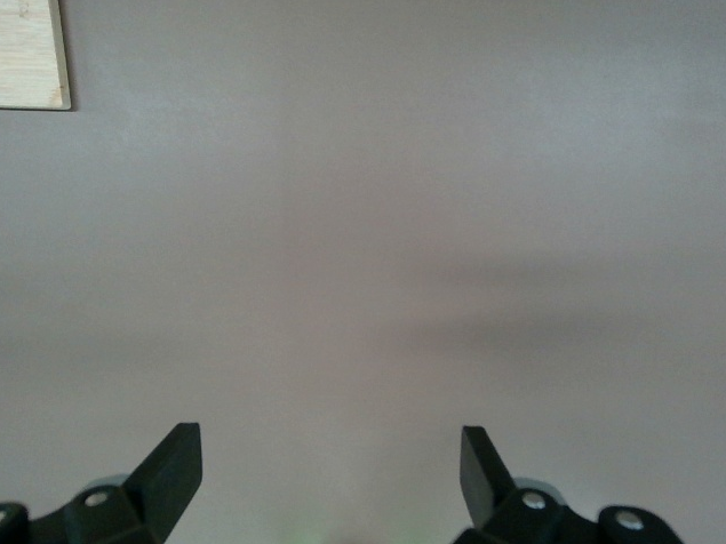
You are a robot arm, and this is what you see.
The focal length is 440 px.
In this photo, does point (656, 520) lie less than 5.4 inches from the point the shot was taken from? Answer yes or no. Yes
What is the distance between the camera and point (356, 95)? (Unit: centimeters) Approx. 51.3 centimeters
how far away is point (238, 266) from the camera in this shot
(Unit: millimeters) Approx. 551 millimeters
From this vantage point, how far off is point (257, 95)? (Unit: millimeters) Approx. 507 millimeters
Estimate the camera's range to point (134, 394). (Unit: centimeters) Approx. 58.2 centimeters
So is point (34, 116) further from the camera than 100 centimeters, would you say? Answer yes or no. No
